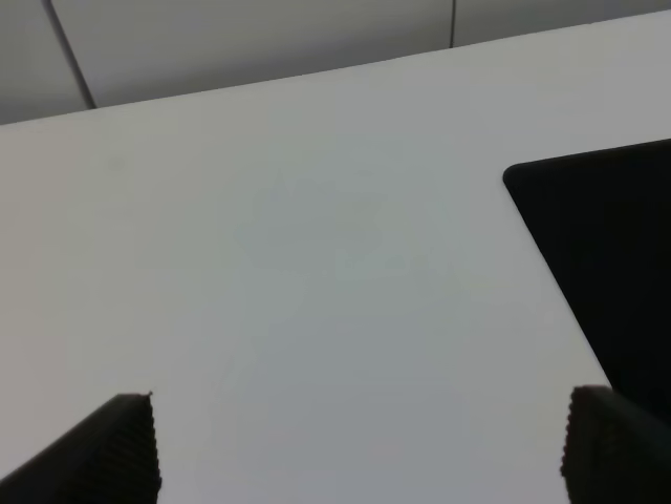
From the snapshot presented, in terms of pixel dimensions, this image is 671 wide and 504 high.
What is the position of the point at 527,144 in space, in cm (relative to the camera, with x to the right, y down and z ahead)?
(16.6, -8.9, 55.0)

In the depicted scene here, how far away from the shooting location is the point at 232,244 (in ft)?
1.61

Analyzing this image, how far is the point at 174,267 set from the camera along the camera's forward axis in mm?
477

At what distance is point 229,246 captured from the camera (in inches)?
19.25

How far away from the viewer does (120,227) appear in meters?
0.51

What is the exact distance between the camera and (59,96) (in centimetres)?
63.3

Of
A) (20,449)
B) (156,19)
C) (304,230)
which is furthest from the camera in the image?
(156,19)

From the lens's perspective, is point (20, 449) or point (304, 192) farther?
point (304, 192)

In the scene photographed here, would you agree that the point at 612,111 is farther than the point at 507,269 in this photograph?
Yes

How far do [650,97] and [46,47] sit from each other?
55.7 centimetres

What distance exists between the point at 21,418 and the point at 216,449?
0.13 meters

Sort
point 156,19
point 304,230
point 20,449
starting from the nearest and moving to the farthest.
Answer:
point 20,449
point 304,230
point 156,19

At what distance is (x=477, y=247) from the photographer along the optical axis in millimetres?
477

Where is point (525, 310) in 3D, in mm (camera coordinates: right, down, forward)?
(131, 42, 438)

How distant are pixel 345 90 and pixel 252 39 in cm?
11.2

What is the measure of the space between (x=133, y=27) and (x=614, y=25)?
482 mm

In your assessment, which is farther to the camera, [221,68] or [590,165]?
[221,68]

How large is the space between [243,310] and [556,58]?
0.41 m

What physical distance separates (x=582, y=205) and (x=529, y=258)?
7.1cm

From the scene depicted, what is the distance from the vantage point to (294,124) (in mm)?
583

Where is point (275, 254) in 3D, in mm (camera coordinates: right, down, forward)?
(-45, 4, 481)

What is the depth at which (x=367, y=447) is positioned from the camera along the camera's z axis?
379mm

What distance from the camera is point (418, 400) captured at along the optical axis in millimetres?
397
